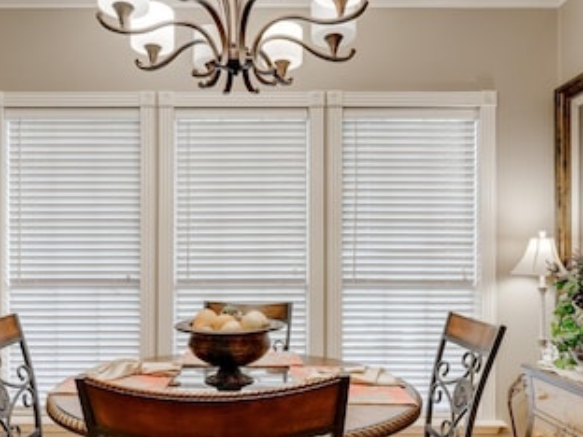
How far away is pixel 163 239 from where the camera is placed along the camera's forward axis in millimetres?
3235

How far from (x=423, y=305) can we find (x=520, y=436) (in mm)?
983

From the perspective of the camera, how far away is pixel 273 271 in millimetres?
3300

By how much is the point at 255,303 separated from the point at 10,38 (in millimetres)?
2158

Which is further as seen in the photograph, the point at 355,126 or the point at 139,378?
the point at 355,126

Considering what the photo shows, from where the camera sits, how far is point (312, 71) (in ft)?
11.2

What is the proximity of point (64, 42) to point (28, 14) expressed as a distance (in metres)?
0.27

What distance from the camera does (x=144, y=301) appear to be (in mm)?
3186

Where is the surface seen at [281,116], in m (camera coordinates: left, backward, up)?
(0.08, -3.36, 0.59)

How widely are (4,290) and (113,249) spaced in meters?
0.70

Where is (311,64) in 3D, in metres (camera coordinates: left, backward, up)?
(-0.10, -3.40, 0.89)

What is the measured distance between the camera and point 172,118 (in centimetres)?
330

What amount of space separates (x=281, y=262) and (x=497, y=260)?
1294 millimetres

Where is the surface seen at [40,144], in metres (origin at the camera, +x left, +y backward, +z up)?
(1.51, -3.24, 0.44)

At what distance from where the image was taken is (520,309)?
3.39m

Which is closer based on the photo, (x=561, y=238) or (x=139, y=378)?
(x=139, y=378)

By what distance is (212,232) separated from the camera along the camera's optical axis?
3293 mm

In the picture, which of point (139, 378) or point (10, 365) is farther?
point (10, 365)

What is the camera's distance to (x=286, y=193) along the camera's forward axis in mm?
3340

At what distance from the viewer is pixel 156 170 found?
3.26 metres

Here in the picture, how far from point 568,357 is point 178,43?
2699 mm
